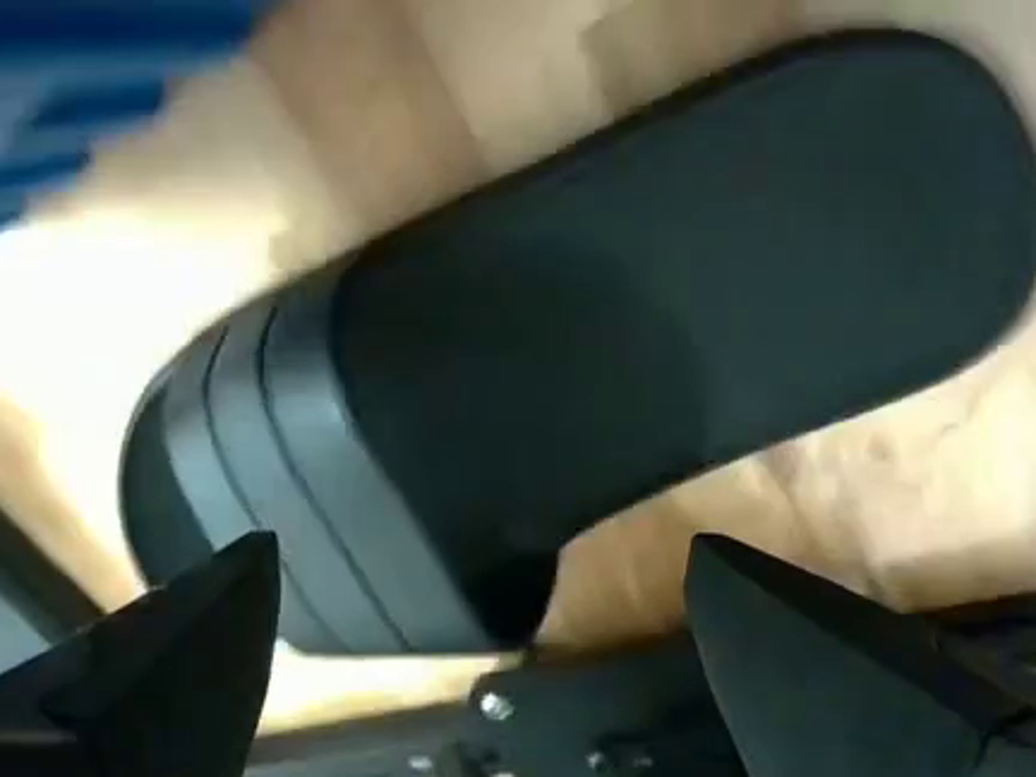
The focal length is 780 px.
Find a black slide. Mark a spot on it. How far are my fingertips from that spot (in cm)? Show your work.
Where the fingertips would meet: pixel (499, 574), depth: about 11.0 cm
Black slide: pixel (739, 272), depth: about 16.4 cm
Ahead = object depth - fingertip depth = 16.4 - 11.0 = 5.4 cm
Right of the fingertips: about 5.6 cm
Down from the fingertips: about -5.4 cm
Straight-line distance = sqrt(ahead^2 + right^2 + down^2) = sqrt(5.4^2 + 5.6^2 + (-5.4)^2) = 9.5 cm
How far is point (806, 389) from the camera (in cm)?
17.1
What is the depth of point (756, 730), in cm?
8.9
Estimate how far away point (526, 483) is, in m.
0.19
